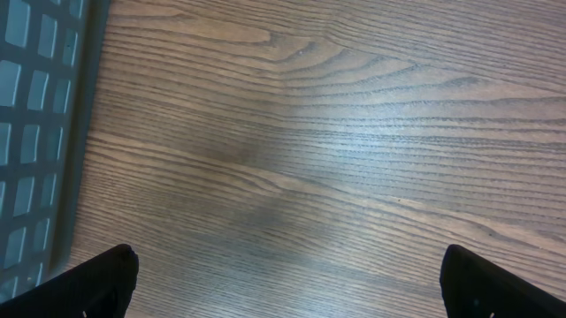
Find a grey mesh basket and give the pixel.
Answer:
(40, 132)

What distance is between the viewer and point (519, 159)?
0.25 m

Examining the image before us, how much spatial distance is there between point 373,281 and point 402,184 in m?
0.09

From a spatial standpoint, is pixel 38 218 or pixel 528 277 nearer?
pixel 38 218

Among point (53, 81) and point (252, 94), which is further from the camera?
point (252, 94)

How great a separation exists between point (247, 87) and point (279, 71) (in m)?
0.03

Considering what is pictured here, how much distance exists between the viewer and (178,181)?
263 millimetres

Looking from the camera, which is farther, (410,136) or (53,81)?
(410,136)

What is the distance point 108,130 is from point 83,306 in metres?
0.24

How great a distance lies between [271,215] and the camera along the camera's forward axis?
0.26m

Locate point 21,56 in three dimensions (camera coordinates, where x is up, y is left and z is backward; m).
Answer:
(0.062, 0.158, -0.171)

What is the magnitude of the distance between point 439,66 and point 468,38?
1.35 inches

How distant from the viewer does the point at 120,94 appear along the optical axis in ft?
0.86

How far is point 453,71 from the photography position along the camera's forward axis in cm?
25.0

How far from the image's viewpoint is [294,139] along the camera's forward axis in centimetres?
25.8

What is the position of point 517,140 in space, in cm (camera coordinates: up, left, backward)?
(1.7, -20.6, -25.0)

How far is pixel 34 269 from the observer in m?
0.22

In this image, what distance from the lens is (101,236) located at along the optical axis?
0.27 m
